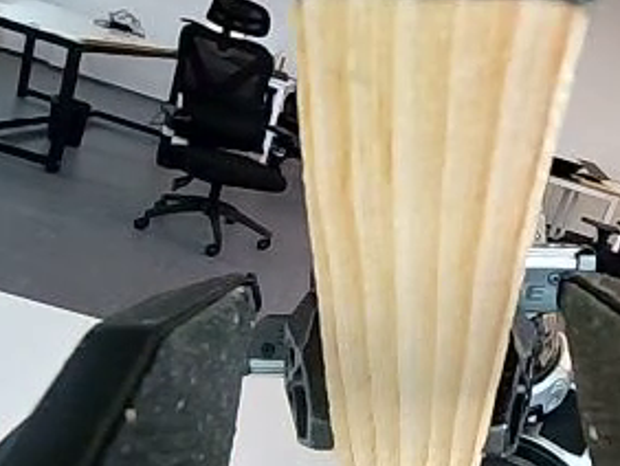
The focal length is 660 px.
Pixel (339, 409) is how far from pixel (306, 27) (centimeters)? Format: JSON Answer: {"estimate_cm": 6.9}
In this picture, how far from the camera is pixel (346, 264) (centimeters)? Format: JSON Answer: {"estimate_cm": 9.2}
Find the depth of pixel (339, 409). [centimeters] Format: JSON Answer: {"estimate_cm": 11.7}
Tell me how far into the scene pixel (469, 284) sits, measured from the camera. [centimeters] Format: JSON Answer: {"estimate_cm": 9.0}
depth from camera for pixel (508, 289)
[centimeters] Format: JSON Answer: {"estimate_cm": 9.2}
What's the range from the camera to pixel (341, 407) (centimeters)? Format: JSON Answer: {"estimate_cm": 11.6}
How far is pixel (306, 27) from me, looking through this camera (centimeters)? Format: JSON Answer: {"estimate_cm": 7.3}
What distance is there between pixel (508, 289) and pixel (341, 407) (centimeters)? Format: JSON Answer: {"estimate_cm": 4.0}
